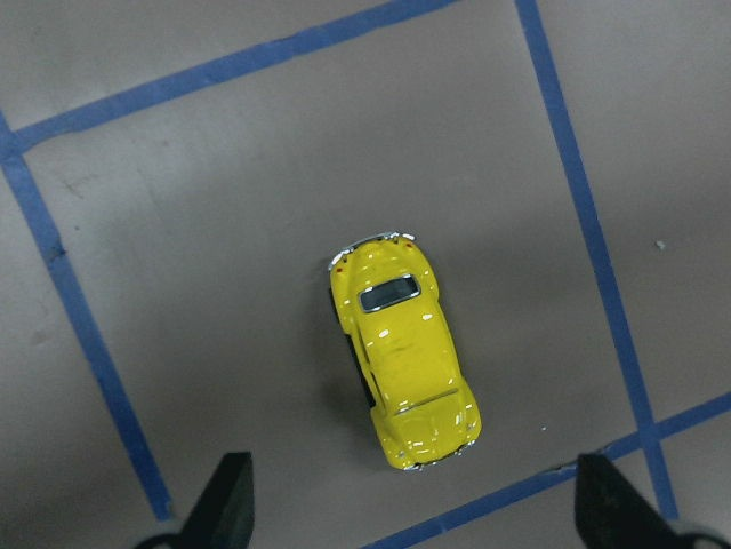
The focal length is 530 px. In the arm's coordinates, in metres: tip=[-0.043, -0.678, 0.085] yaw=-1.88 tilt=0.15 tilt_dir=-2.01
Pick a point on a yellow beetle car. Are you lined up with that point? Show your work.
Yellow beetle car: at (425, 414)
Spot straight below the gripper: (377, 396)
Offset right in the image ≈ 0.020 m
Offset up in the image ≈ -0.008 m
Image right, in the arm's axes = (cos(yaw), sin(yaw)) = (cos(-1.88), sin(-1.88)) = (-0.304, -0.953)
Image up, in the arm's axes = (-sin(yaw), cos(yaw)) = (0.953, -0.304)
Move = offset right × image right + offset up × image up = 0.020 × (-0.304, -0.953) + (-0.008) × (0.953, -0.304) = (-0.014, -0.017) m
New position = tip + move = (-0.043, -0.678) + (-0.014, -0.017) = (-0.057, -0.695) m
Length of the move = √((-0.014)² + (-0.017)²) = 0.022 m
Lined up (within 0.02 m)? 0.022 ≥ 0.02, so no
